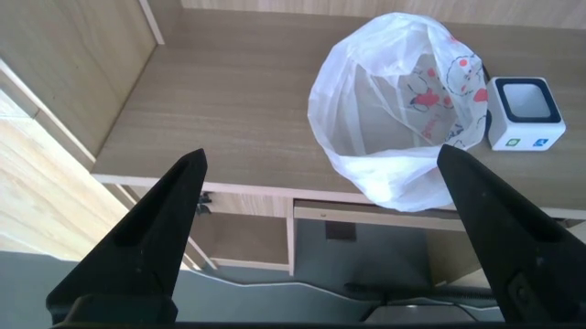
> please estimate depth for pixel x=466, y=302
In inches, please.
40.4
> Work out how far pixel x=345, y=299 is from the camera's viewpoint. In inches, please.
40.7
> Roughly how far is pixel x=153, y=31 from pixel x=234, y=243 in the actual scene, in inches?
26.3
